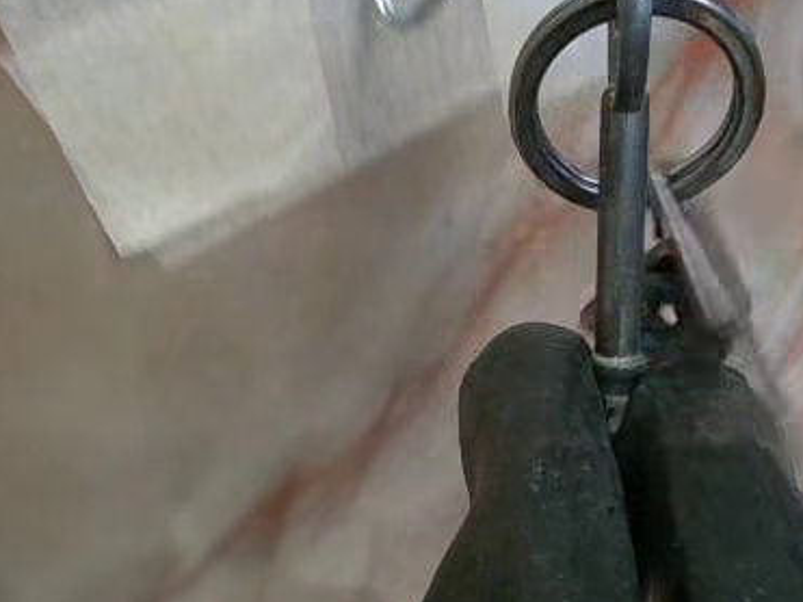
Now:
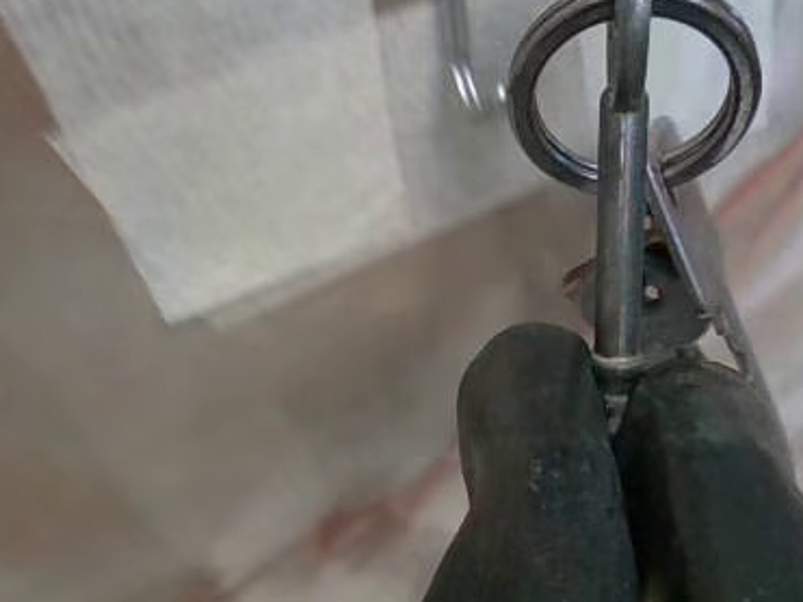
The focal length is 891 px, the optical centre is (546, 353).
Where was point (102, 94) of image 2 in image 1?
[50, 10]
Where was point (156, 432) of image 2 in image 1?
[112, 387]
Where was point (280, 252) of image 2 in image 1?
[222, 183]
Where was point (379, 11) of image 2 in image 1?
out of view
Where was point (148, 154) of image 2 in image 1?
[95, 76]
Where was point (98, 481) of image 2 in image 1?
[56, 446]
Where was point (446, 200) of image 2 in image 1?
[371, 127]
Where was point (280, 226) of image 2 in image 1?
[221, 154]
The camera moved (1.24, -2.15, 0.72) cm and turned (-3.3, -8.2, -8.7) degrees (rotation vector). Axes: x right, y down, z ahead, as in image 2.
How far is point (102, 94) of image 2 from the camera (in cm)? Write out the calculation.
Match in image 1: (50, 10)
Lens distortion: small
With the camera's turn undone = (50, 10) rotated by (3.3, 8.2, 8.7) degrees = (253, -87)
Shift in y = -87 − 94 = -181 px
Pixels from centre = -87 − 353 = -440 px
Depth = (focal length × move down − pixels from centre × move ahead) ÷ shift = (891 × (-2.15) − (-440) × 0.72) ÷ (-181) = (-1915.65 − (-316.8)) ÷ (-181) = -1598.85 ÷ (-181) = 8.8 cm
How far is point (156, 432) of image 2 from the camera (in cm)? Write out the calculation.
Match in image 1: (112, 387)
Lens distortion: small
With the camera's turn undone = (112, 387) rotated by (3.3, 8.2, 8.7) degrees = (263, 282)
Shift in y = 282 − 432 = -150 px
Pixels from centre = 282 − 353 = -71 px
Depth = (focal length × move down − pixels from centre × move ahead) ÷ shift = (891 × (-2.15) − (-71) × 0.72) ÷ (-150) = (-1915.65 − (-51.12)) ÷ (-150) = -1864.53 ÷ (-150) = 12.4 cm
